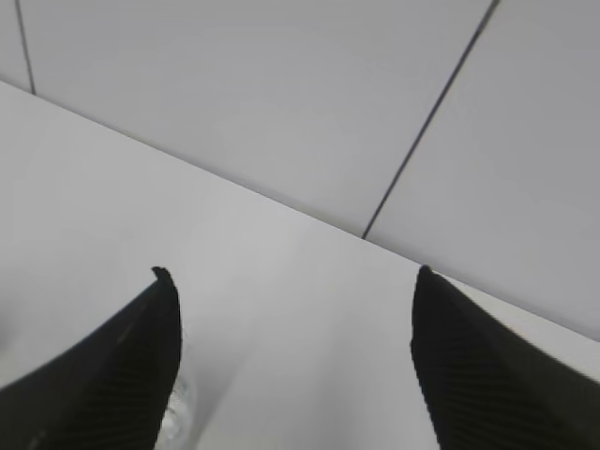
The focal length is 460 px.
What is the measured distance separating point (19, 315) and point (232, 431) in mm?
186

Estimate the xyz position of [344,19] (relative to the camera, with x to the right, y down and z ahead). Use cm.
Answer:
(3.1, -13.9, 34.1)

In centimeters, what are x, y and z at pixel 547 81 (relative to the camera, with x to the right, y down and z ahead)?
(16.8, -8.7, 31.8)

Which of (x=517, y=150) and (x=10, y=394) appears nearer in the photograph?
(x=10, y=394)

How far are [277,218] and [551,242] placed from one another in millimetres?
252

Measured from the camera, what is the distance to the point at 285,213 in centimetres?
47.9

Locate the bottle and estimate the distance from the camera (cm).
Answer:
(179, 412), 33.2 cm

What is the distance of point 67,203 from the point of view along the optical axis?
434 millimetres

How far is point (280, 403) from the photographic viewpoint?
350 mm

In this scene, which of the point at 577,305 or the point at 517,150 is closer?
the point at 517,150

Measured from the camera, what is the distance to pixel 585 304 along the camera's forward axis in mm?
438

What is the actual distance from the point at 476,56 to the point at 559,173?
0.381 ft

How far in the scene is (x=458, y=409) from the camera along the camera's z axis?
94mm

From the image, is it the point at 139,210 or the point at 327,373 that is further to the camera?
the point at 139,210

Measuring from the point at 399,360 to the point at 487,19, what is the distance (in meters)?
0.272

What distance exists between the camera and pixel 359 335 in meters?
0.402

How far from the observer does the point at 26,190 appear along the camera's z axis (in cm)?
43.5

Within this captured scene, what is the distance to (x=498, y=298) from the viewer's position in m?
0.471
